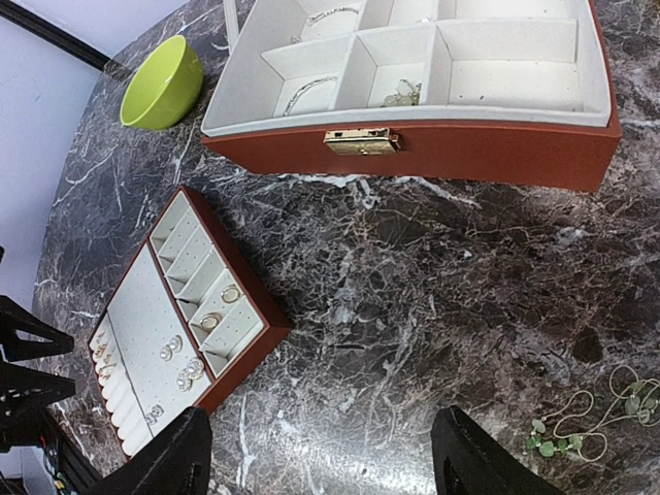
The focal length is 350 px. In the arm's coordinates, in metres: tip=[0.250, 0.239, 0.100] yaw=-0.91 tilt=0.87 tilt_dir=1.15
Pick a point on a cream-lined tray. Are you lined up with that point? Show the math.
Cream-lined tray: pixel (189, 303)
Spot straight below the gripper: (409, 391)
Error right in the picture ≈ -0.152 m
Error up in the picture ≈ 0.055 m
Picture right, in the arm's axes = (cos(yaw), sin(yaw)) = (cos(-0.91), sin(-0.91)) = (0.614, -0.790)
Picture up, in the arm's axes = (-sin(yaw), cos(yaw)) = (0.790, 0.614)
Move = error right × picture right + error up × picture up = -0.152 × (0.614, -0.790) + 0.055 × (0.790, 0.614) = (-0.050, 0.154) m
Target = tip + move = (0.250, 0.239) + (-0.050, 0.154) = (0.200, 0.393) m
Length of the move = √((-0.050)² + 0.154²) = 0.162 m
Lined up (within 0.02 m)? 0.162 ≥ 0.02, so no
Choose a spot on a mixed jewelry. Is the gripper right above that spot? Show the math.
Mixed jewelry: pixel (569, 440)
Spot straight below the gripper: (409, 391)
Error right in the picture ≈ 0.083 m
Error up in the picture ≈ -0.030 m
Picture right, in the arm's axes = (cos(yaw), sin(yaw)) = (cos(-0.91), sin(-0.91)) = (0.614, -0.790)
Picture up, in the arm's axes = (-sin(yaw), cos(yaw)) = (0.790, 0.614)
Move = error right × picture right + error up × picture up = 0.083 × (0.614, -0.790) + (-0.030) × (0.790, 0.614) = (0.027, -0.084) m
Target = tip + move = (0.250, 0.239) + (0.027, -0.084) = (0.277, 0.155) m
Length of the move = √(0.027² + (-0.084)²) = 0.088 m
Lined up (within 0.02 m)? 0.088 ≥ 0.02, so no
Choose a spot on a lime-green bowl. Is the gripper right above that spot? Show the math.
Lime-green bowl: pixel (166, 95)
Spot straight below the gripper: (409, 391)
Error right in the picture ≈ -0.191 m
Error up in the picture ≈ 0.246 m
Picture right, in the arm's axes = (cos(yaw), sin(yaw)) = (cos(-0.91), sin(-0.91)) = (0.614, -0.790)
Picture up, in the arm's axes = (-sin(yaw), cos(yaw)) = (0.790, 0.614)
Move = error right × picture right + error up × picture up = -0.191 × (0.614, -0.790) + 0.246 × (0.790, 0.614) = (0.077, 0.302) m
Target = tip + move = (0.250, 0.239) + (0.077, 0.302) = (0.327, 0.541) m
Length of the move = √(0.077² + 0.302²) = 0.312 m
Lined up (within 0.02 m)? 0.312 ≥ 0.02, so no
